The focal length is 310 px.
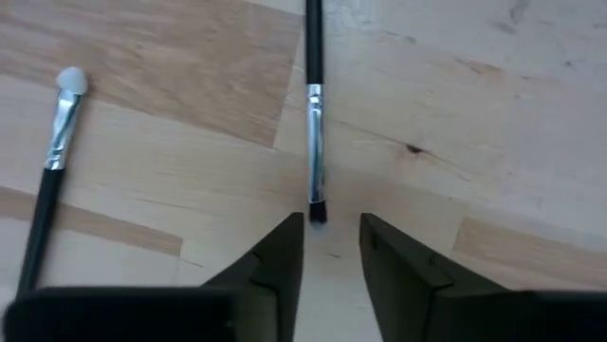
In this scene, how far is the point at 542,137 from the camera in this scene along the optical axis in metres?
0.103

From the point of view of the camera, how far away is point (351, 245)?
0.380ft

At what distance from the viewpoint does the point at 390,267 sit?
0.253ft

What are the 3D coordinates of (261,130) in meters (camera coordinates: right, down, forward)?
(-0.015, -0.015, 0.111)

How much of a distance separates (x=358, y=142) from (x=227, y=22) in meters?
0.061

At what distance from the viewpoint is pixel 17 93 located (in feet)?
0.378

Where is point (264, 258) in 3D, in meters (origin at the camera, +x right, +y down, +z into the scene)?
(-0.009, 0.020, 0.070)

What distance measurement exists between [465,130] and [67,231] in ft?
0.517

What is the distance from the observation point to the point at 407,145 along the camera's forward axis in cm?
10.8

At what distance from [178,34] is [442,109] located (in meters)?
0.095

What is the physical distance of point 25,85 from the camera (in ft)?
0.376

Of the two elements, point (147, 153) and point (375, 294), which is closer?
point (375, 294)

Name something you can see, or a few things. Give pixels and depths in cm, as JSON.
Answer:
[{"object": "silver ferrule", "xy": [314, 142], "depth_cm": 10.9}, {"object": "wooden table", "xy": [473, 95], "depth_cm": 10.3}]

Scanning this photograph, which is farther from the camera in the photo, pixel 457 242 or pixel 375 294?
pixel 457 242

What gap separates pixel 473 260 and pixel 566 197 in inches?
1.50

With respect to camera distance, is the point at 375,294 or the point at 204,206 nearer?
the point at 375,294

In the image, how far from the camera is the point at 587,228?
10.7 centimetres

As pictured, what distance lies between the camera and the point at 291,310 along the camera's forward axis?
0.250ft
